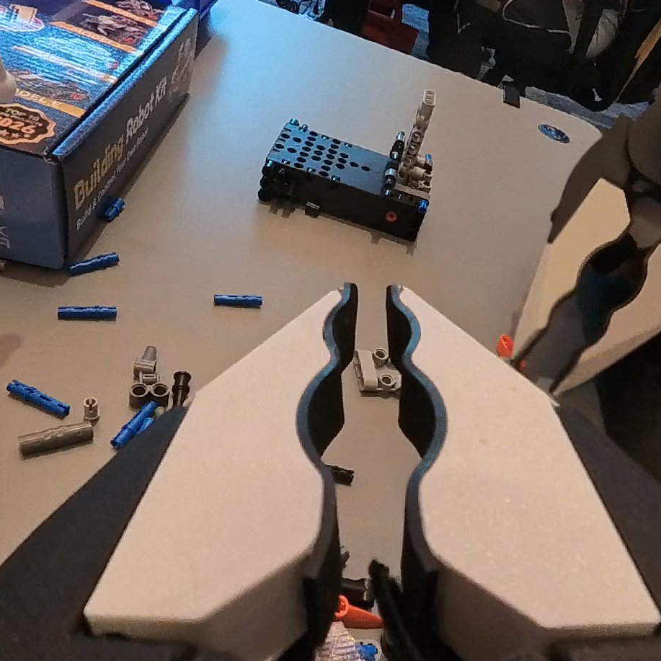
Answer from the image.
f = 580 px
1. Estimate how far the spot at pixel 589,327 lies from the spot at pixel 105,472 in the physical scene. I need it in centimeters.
33.6
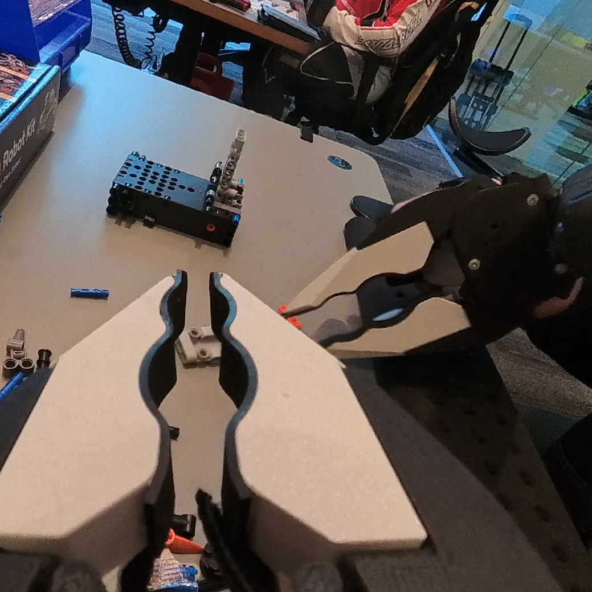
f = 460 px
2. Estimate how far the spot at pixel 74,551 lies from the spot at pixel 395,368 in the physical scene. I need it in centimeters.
29.5
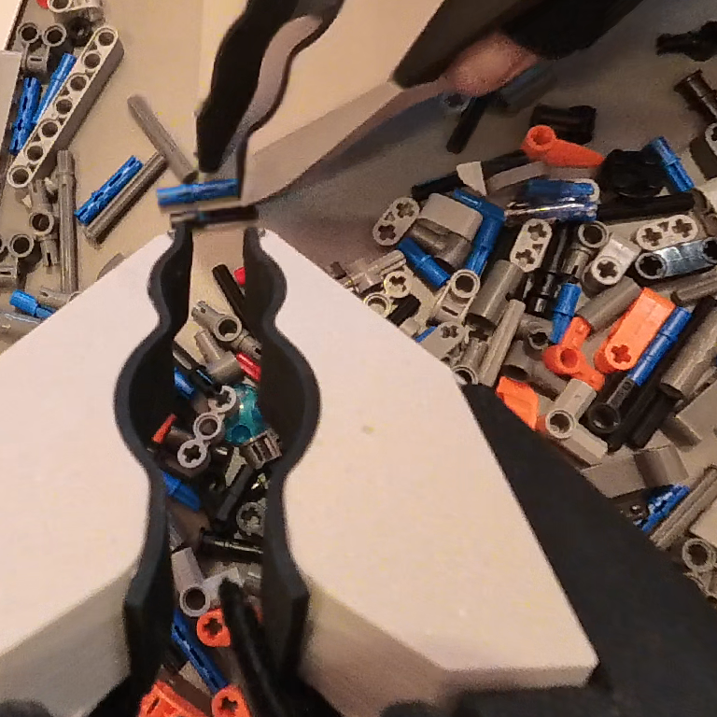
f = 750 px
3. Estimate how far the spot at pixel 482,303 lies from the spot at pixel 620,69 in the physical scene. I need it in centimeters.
8.3
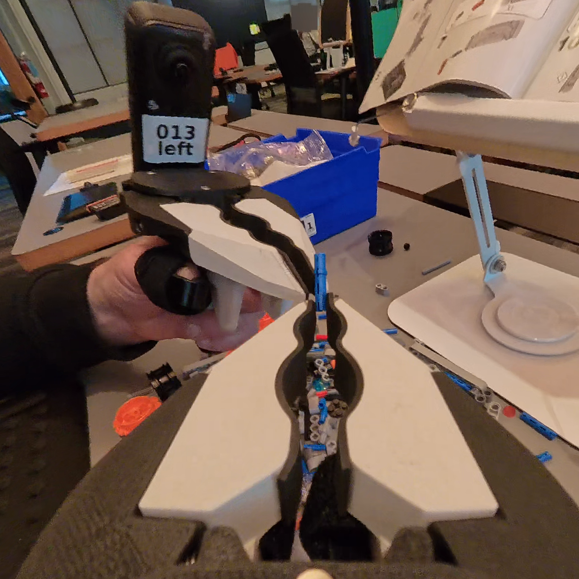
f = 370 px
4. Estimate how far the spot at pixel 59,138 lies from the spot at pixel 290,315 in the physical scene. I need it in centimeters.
191.2
